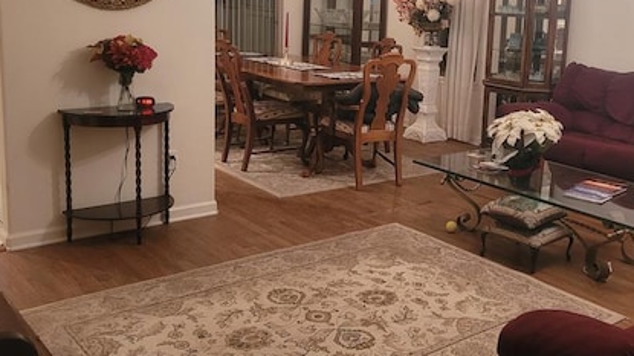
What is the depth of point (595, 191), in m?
3.848
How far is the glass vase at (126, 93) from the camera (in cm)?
405.5
